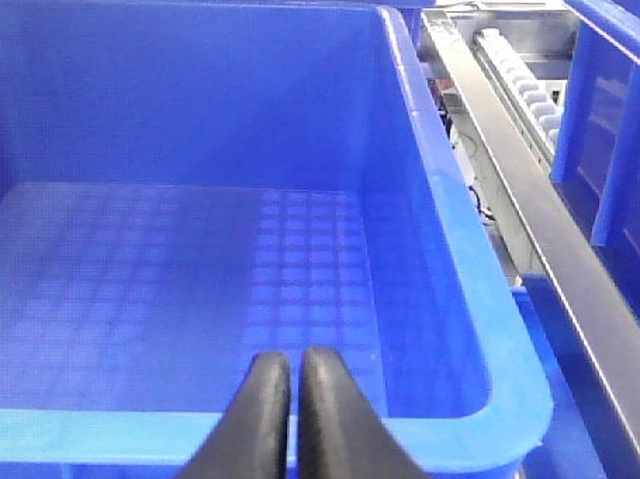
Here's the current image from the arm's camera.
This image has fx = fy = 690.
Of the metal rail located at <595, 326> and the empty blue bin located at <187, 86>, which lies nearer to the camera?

The metal rail is the nearer one.

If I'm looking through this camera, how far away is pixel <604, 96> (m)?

Looks like 0.514 m.

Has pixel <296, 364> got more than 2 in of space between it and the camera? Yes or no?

Yes.

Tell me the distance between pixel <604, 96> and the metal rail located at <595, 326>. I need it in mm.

Estimated: 209 mm.

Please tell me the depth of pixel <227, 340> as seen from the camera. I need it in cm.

It's about 43.3 cm away.

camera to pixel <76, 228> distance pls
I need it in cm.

Looks like 53.3 cm.

